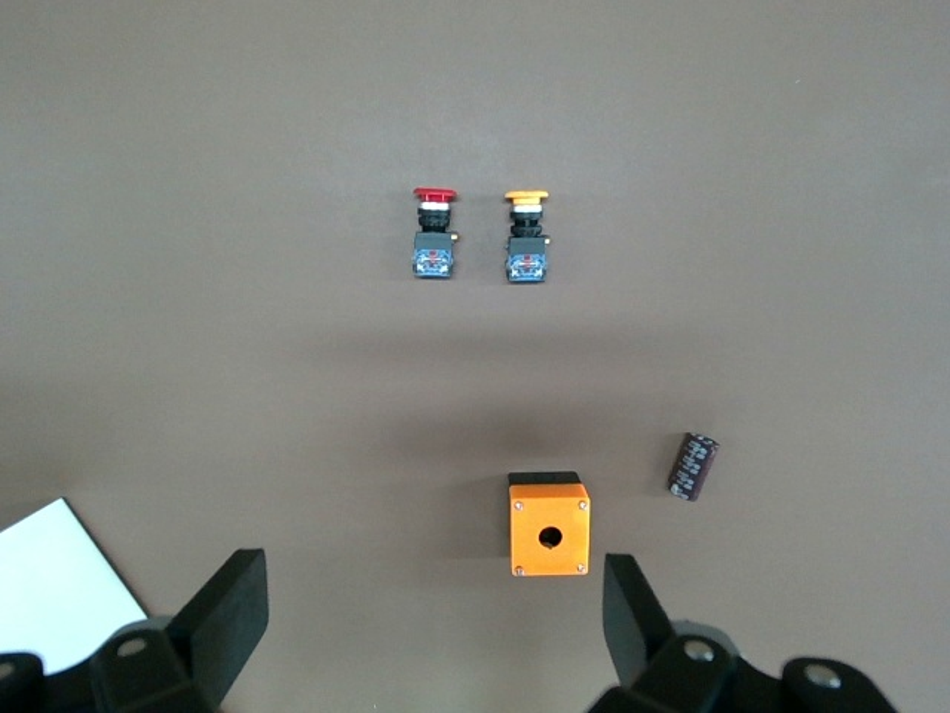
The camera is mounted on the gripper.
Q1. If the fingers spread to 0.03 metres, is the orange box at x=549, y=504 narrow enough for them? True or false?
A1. false

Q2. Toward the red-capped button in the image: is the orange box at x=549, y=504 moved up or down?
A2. up

